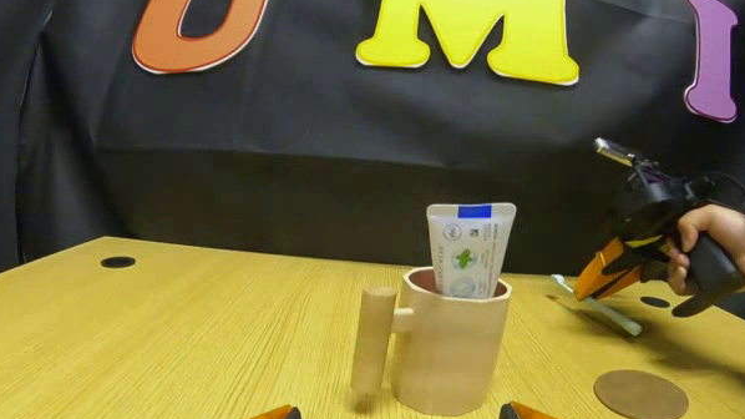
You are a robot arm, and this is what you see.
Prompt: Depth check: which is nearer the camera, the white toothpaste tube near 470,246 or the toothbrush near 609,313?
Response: I'd say the white toothpaste tube.

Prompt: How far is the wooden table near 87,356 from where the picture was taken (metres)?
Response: 0.21 metres, roughly.

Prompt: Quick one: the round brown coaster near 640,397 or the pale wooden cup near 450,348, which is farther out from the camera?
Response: That would be the round brown coaster.

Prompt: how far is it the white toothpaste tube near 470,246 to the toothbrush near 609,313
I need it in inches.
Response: Around 12 inches, point to point.

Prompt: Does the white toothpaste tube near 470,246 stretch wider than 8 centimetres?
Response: No.

